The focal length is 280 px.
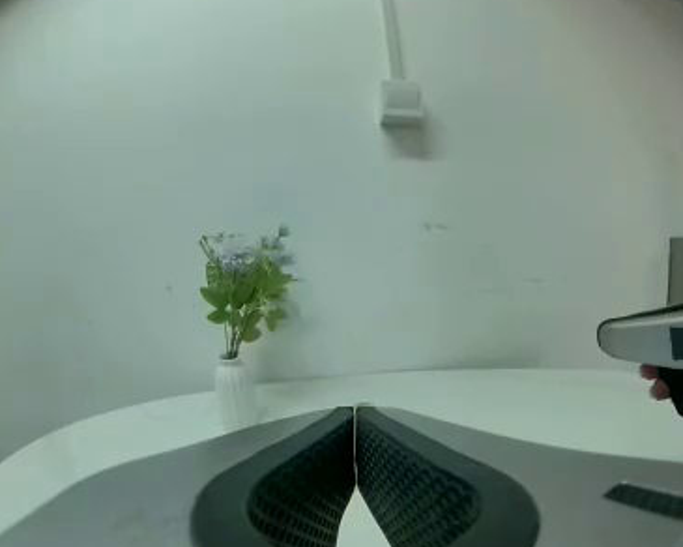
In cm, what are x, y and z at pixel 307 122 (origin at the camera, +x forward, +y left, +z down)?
(53.1, 6.9, -30.6)

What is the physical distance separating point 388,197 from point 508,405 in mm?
444

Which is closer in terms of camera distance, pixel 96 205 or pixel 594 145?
pixel 96 205

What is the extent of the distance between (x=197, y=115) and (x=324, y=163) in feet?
0.96

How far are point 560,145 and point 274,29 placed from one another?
2.435 ft

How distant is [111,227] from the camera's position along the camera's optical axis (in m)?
0.52

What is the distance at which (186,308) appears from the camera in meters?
0.55

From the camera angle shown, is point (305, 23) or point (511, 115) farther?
point (511, 115)

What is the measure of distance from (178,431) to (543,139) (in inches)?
38.32

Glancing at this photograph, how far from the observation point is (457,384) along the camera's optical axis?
1.644ft

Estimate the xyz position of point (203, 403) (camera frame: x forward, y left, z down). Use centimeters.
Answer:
(47.4, 25.9, 24.4)

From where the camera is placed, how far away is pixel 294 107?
526 mm

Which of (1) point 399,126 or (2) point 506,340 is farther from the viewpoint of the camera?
(2) point 506,340

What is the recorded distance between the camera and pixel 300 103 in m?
0.53

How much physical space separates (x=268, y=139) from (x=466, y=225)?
17.74 inches

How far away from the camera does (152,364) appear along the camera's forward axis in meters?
0.55

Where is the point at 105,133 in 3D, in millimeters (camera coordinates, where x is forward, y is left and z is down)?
(497, 538, -316)

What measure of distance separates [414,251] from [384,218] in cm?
9.3

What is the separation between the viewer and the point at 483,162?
0.56 meters

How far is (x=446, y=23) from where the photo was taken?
52.6cm

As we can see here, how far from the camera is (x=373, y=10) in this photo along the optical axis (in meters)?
0.51
